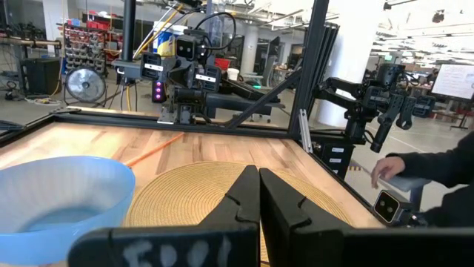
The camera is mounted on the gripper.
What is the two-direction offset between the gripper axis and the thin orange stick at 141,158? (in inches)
Left: 7 inches; down: 5 inches.
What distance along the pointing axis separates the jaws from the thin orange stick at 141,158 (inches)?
11 inches.
